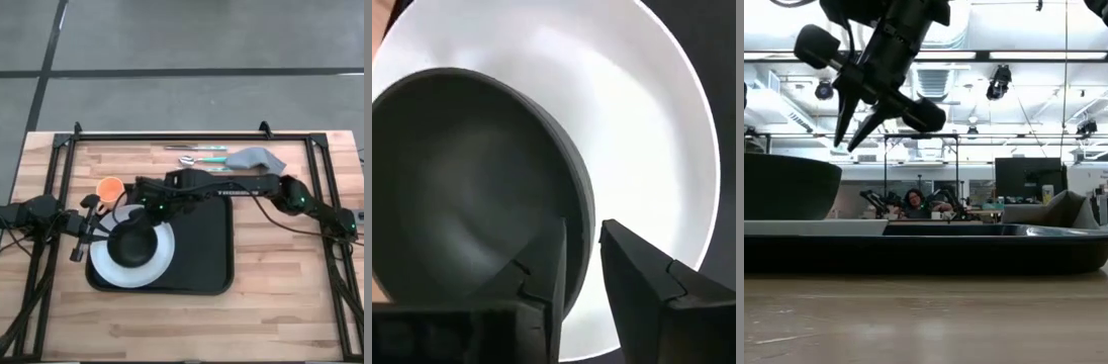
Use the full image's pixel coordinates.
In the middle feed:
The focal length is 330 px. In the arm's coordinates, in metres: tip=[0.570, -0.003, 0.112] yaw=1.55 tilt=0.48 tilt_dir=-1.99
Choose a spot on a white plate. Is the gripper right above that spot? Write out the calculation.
White plate: pixel (661, 132)
Where the gripper would land: (651, 182)
Error right in the picture ≈ 0.005 m
Error up in the picture ≈ 0.032 m
Picture right, in the arm's axes = (cos(yaw), sin(yaw)) = (cos(1.55), sin(1.55)) = (0.021, 1.000)
Picture up, in the arm's axes = (-sin(yaw), cos(yaw)) = (-1.000, 0.021)
Move = error right × picture right + error up × picture up = 0.005 × (0.021, 1.000) + 0.032 × (-1.000, 0.021) = (-0.032, 0.006) m
New position = tip + move = (0.570, -0.003) + (-0.032, 0.006) = (0.538, 0.003) m
Distance to move = √((-0.032)² + 0.006²) = 0.033 m
Lined up (within 0.02 m)? 0.033 ≥ 0.02, so no
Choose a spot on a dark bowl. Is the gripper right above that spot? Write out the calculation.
Dark bowl: pixel (464, 182)
Where the gripper would land: (651, 182)
Error right in the picture ≈ -0.109 m
Error up in the picture ≈ -0.001 m
Picture right, in the arm's axes = (cos(yaw), sin(yaw)) = (cos(1.55), sin(1.55)) = (0.021, 1.000)
Picture up, in the arm's axes = (-sin(yaw), cos(yaw)) = (-1.000, 0.021)
Move = error right × picture right + error up × picture up = -0.109 × (0.021, 1.000) + (-0.001) × (-1.000, 0.021) = (-0.001, -0.109) m
New position = tip + move = (0.570, -0.003) + (-0.001, -0.109) = (0.569, -0.112) m
Distance to move = √((-0.001)² + (-0.109)²) = 0.109 m
Lined up (within 0.02 m)? 0.109 ≥ 0.02, so no
